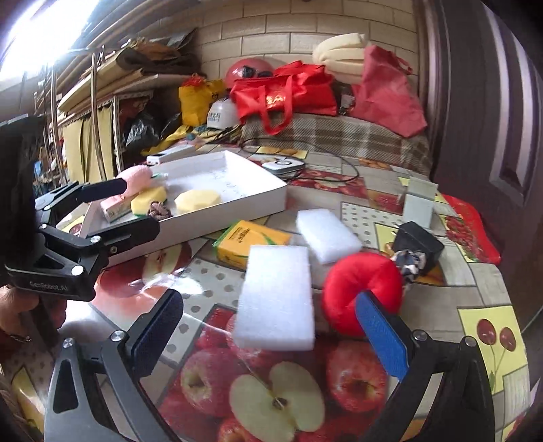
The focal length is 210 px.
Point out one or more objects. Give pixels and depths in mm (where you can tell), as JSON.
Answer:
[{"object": "black charger", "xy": [419, 242], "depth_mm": 200}, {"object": "grey stand", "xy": [419, 204], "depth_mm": 280}, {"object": "patterned scrunchie", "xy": [411, 262], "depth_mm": 146}, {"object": "yellow tissue pack", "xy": [251, 241]}, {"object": "red plush apple", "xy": [361, 285], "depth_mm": 139}]

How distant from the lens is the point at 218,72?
36.57 inches

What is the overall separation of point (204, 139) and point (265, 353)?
3.065 feet

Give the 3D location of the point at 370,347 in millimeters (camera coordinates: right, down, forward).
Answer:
(83, 95, 137)

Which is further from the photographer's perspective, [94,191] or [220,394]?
[94,191]

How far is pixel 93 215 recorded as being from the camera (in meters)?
0.253

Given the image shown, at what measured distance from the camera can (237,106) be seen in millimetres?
721

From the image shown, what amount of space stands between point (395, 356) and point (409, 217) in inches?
11.84

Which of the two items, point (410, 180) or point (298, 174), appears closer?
point (410, 180)

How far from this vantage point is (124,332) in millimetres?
64

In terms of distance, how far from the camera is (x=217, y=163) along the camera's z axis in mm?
458

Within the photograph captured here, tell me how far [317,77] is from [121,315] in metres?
0.820

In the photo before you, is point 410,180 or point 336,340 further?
point 410,180

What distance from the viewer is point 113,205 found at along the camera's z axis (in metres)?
0.271

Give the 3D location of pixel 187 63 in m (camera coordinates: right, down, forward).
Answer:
(-0.456, -0.939, 0.832)

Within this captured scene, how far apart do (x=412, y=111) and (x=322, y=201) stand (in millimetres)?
514

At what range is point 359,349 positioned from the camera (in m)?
0.138

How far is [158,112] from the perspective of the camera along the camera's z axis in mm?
936
